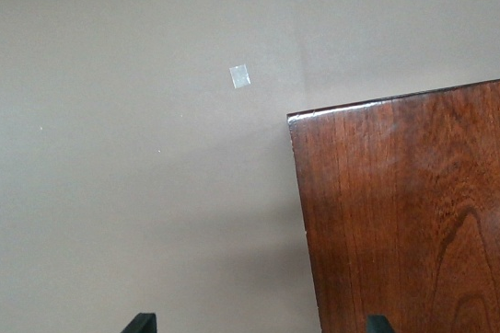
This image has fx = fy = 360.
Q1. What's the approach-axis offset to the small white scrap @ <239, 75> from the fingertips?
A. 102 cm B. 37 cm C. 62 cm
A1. B

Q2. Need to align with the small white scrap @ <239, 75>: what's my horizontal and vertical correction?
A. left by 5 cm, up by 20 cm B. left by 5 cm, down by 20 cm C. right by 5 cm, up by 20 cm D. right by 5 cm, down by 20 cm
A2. A

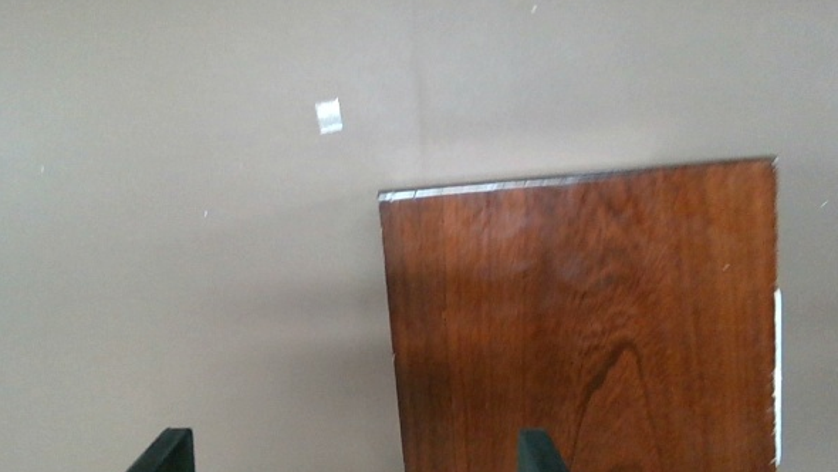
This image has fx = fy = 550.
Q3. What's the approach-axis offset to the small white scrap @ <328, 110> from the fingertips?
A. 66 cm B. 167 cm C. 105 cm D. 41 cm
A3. D

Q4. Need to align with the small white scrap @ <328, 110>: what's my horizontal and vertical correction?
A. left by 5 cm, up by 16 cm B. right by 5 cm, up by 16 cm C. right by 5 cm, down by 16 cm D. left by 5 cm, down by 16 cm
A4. A

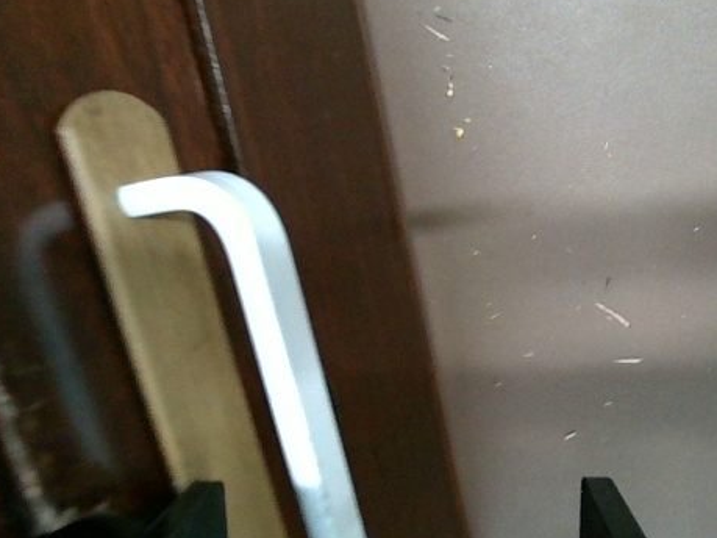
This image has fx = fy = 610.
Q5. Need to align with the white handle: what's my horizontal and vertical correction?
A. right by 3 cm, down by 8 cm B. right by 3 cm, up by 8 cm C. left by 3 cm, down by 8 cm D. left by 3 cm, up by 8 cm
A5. D

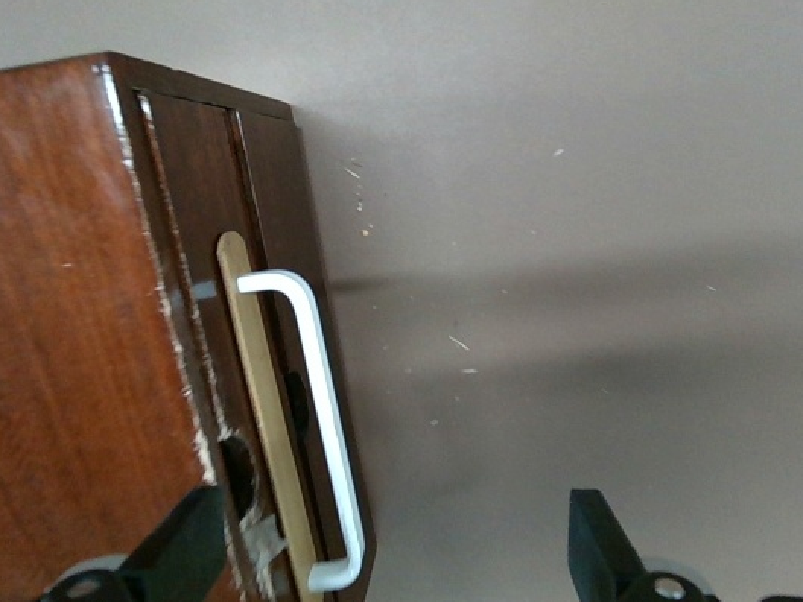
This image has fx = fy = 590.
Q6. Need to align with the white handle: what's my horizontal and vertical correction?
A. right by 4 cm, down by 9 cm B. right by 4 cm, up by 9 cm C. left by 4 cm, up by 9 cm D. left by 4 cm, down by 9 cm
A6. D

